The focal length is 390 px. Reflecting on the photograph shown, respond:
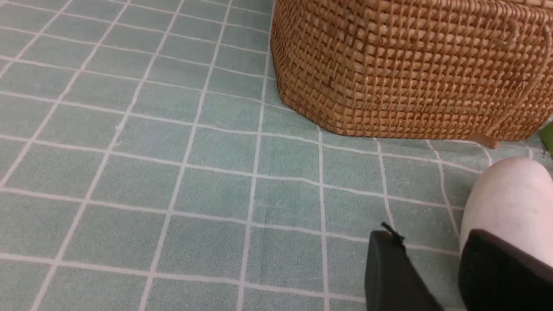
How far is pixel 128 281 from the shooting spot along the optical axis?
0.655ft

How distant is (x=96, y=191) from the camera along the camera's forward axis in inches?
9.14

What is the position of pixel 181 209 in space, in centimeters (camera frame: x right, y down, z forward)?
(-5.8, 3.0, 23.6)

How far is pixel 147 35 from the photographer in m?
0.357

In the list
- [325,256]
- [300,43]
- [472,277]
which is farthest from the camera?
[300,43]

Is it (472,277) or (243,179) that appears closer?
(472,277)

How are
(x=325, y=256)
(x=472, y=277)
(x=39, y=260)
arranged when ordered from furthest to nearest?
(x=325, y=256), (x=39, y=260), (x=472, y=277)

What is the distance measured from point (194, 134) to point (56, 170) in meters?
0.090

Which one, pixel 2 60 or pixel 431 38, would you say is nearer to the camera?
pixel 431 38

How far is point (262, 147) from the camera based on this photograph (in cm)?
28.6

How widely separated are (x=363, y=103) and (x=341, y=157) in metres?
0.043

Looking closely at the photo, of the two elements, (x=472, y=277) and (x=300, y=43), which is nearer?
(x=472, y=277)

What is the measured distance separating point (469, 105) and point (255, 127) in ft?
0.550

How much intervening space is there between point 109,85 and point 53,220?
0.125 m

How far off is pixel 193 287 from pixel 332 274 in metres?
0.078

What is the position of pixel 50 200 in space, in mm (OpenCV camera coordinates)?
(-129, 23, 222)

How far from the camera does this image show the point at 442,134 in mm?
327

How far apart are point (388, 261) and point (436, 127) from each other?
0.832 ft

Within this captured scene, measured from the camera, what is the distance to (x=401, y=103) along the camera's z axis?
0.967 ft

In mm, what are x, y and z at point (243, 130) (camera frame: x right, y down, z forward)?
(-27, -23, 295)

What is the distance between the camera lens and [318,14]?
10.61 inches

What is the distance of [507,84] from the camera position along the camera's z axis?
29.6 centimetres

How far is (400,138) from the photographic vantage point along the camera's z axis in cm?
32.5
